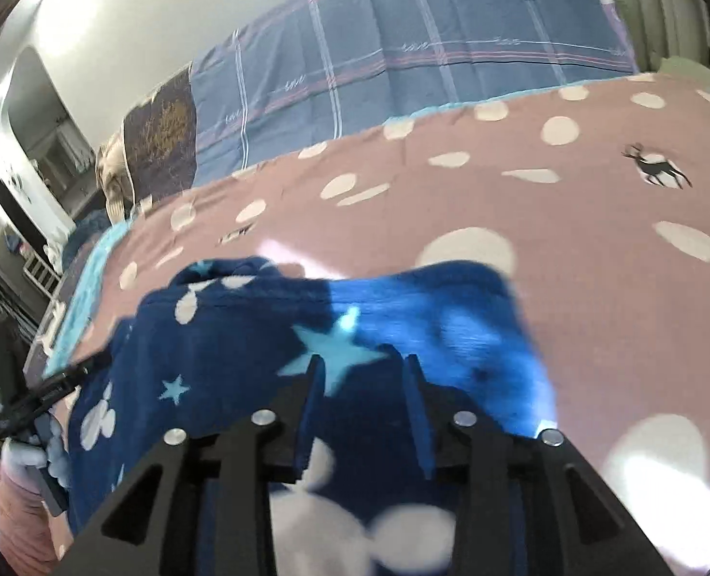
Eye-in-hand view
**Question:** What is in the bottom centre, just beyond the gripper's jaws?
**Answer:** A dark blue fabric with stars

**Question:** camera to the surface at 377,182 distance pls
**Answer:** around 45.8 centimeters

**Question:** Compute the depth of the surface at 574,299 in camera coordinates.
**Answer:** around 14.0 centimeters

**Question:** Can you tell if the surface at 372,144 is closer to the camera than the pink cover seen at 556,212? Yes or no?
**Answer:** no

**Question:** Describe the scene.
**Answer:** A black gripper is held over a bed with a dusty pink sheet patterned with pale spots. A dark blue fabric with light blue stars and white spots lies in front of it, and a blue striped cloth is at the back. At the left edge, a gloved hand is near another black device.

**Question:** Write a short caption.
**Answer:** Gripper reaching toward starry blue fabric on a bed

